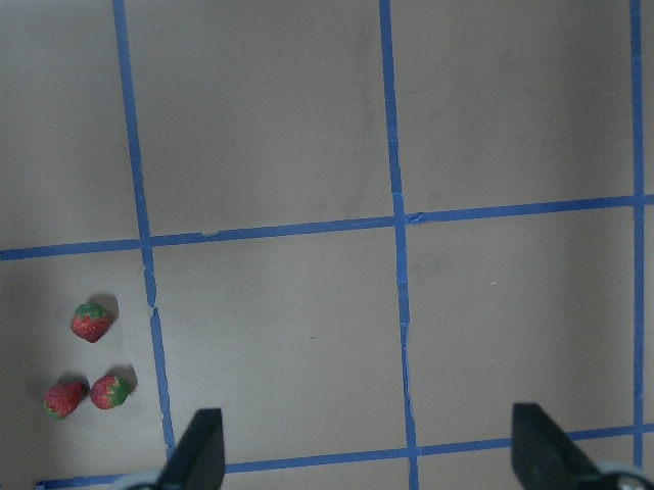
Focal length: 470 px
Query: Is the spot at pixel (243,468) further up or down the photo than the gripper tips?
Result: down
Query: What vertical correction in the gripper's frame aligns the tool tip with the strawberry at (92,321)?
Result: down by 4 cm
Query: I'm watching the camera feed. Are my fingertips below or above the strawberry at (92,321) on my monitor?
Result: below
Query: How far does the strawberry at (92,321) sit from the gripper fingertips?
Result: 35 cm
